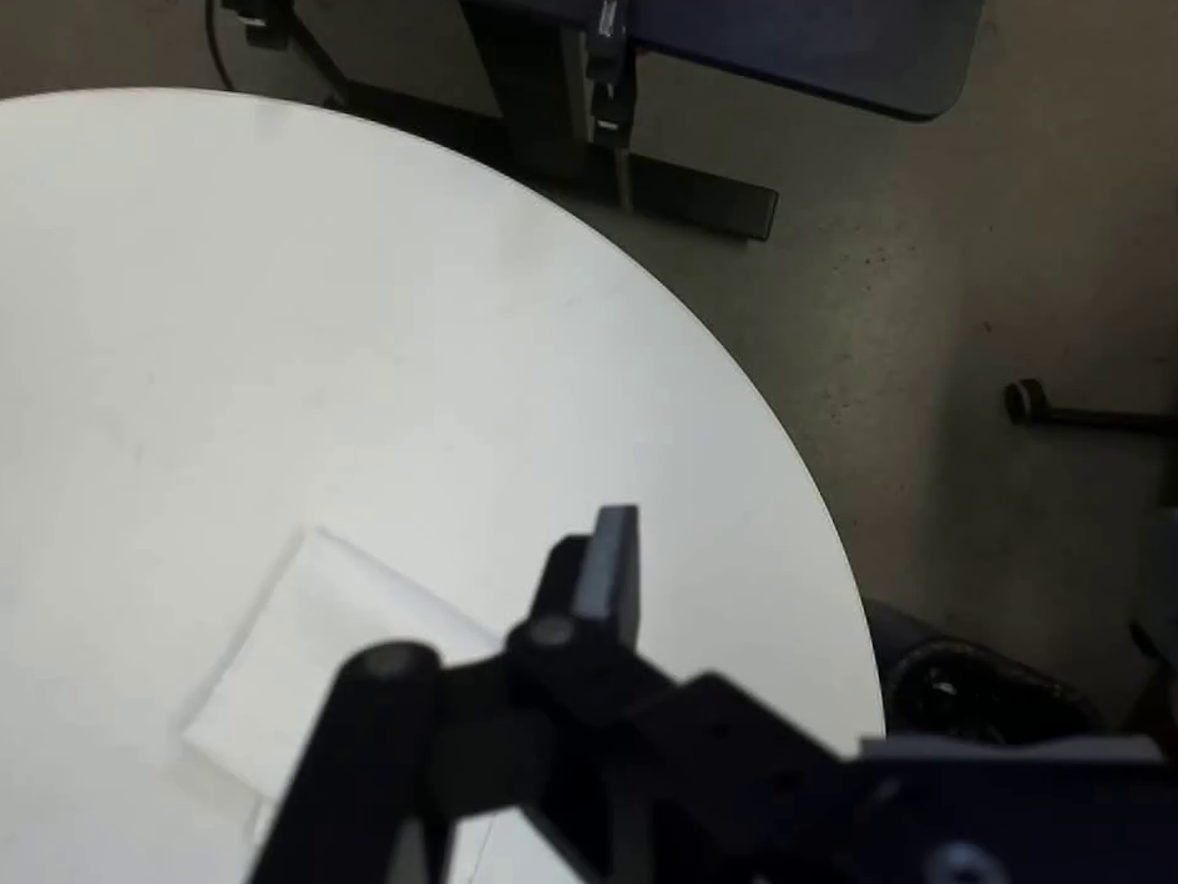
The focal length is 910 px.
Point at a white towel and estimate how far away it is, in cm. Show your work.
Position in the image: (344, 605)
Endpoints: (201, 753), (413, 582)
Size in pixels = sqrt((413 - 201)**2 + (753 - 582)**2) = 272 px
True size ~ 17.1 cm
Distance from the camera = focal length * true size / size in pixels = 910 * 17.1 / 272 = 57.2 cm
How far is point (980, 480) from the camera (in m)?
1.344
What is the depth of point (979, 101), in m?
1.320
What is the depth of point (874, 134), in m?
1.312
